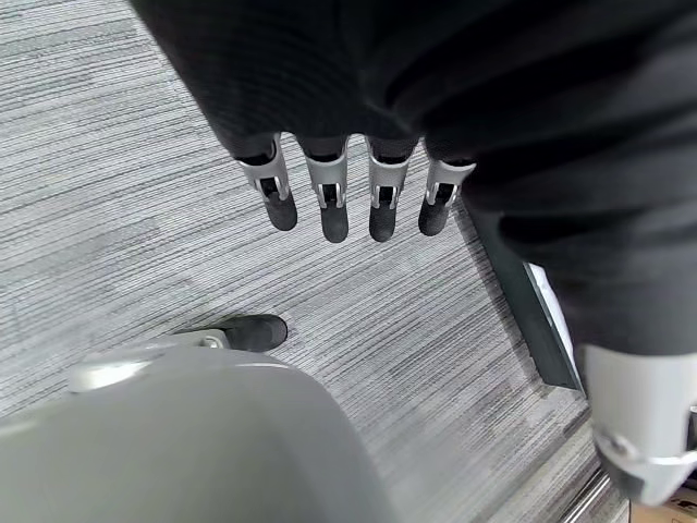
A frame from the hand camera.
- Please report the distance between the lens and point (x=277, y=299). In inches, please. Answer in a sentence.
- Its depth is about 21.1 inches.
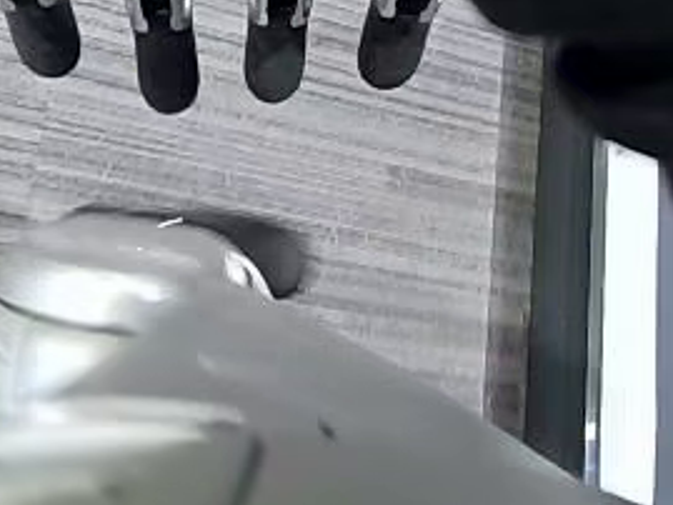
- Please report the distance between the lens and point (x=356, y=371). In inches, please. Answer in a sentence.
- Its depth is about 7.1 inches.
